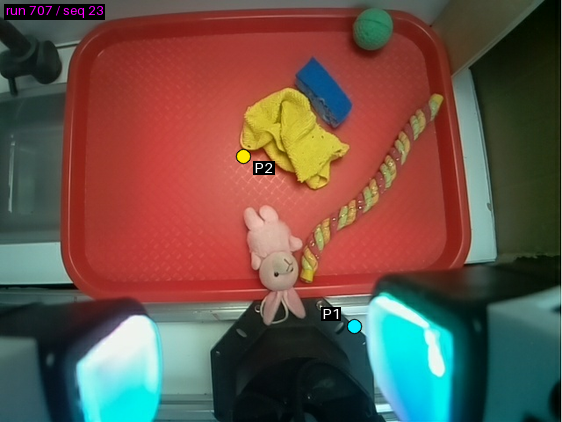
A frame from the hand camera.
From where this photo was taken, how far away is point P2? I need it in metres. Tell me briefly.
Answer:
0.297 meters or so.
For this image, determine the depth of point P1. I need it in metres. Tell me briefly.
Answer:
Depth: 0.266 meters.
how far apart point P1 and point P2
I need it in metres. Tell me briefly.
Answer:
Estimated: 0.197 meters.
